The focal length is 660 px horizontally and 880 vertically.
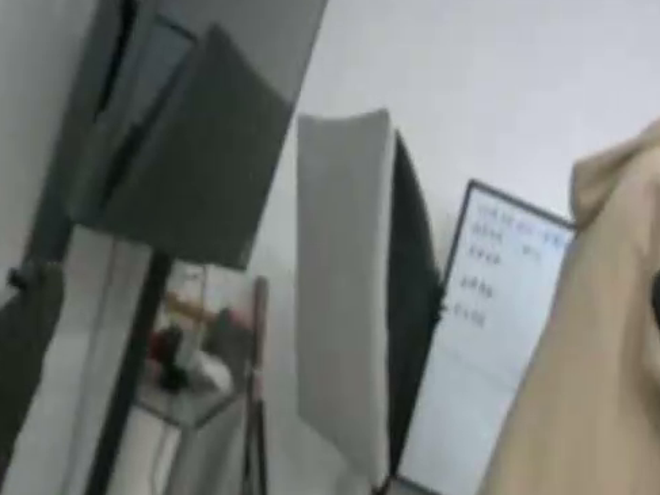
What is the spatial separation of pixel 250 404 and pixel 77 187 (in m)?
1.934

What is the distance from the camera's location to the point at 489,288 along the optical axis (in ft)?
7.829

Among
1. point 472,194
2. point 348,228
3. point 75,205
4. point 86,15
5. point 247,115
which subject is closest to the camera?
point 75,205

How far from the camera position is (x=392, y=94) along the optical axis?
277.9 cm

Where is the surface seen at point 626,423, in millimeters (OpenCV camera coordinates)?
(407, 183, 914)

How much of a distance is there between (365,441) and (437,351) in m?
0.847

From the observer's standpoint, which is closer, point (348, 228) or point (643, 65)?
point (348, 228)

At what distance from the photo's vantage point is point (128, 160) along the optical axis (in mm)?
719

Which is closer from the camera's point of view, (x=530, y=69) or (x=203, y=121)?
(x=203, y=121)

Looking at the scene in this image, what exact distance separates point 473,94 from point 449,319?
2.536 ft

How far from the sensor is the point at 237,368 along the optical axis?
2416 millimetres

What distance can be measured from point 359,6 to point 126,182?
223.3 centimetres

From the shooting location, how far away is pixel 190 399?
1913mm

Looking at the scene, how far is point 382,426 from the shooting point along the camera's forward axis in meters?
1.562

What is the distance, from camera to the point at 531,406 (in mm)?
1015

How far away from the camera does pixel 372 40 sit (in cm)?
280.8

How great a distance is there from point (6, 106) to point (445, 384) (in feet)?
6.287

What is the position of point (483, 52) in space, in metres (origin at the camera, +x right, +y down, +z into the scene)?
(0.628, -0.602, 2.760)

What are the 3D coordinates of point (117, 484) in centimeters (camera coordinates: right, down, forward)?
(-55.3, 46.2, 166.9)

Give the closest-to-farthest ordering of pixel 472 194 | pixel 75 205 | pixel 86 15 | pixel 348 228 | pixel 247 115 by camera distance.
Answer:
pixel 75 205
pixel 86 15
pixel 247 115
pixel 348 228
pixel 472 194

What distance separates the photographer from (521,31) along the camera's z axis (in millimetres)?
2749

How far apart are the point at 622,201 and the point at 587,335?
0.523 ft

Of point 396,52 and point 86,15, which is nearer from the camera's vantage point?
point 86,15
